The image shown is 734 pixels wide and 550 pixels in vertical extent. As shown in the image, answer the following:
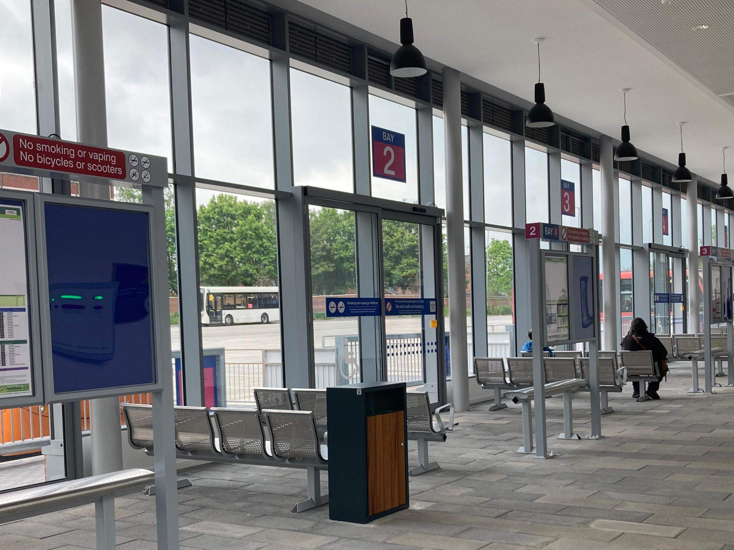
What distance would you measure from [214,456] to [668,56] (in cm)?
666

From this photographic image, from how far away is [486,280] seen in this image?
45.0ft

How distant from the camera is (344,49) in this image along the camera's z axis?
10.4 m

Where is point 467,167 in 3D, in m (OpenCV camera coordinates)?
(1.56, -1.67, 13.27)

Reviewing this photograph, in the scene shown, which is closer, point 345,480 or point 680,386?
point 345,480

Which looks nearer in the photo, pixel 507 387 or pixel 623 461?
pixel 623 461

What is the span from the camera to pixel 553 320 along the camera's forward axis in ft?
25.9

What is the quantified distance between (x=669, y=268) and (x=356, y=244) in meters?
13.7

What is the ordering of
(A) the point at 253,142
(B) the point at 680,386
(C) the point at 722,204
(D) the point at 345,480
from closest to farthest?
1. (D) the point at 345,480
2. (A) the point at 253,142
3. (B) the point at 680,386
4. (C) the point at 722,204

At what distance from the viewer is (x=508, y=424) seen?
33.1 feet

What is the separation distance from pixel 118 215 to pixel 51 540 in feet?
9.18

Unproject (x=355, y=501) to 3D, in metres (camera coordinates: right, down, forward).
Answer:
(-0.07, 1.45, 5.52)

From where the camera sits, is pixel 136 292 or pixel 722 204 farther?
pixel 722 204

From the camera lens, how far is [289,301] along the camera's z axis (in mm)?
9466

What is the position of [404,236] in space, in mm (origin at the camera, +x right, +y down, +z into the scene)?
(490, -507, 11177)

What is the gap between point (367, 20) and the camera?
9480 mm

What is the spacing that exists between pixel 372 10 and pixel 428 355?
469 cm

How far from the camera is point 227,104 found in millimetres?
8930

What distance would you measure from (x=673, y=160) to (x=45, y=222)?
60.9 feet

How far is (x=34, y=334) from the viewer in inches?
132

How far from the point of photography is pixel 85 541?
541cm

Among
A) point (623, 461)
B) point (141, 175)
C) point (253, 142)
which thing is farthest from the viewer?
point (253, 142)

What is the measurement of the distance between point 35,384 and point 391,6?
670 centimetres
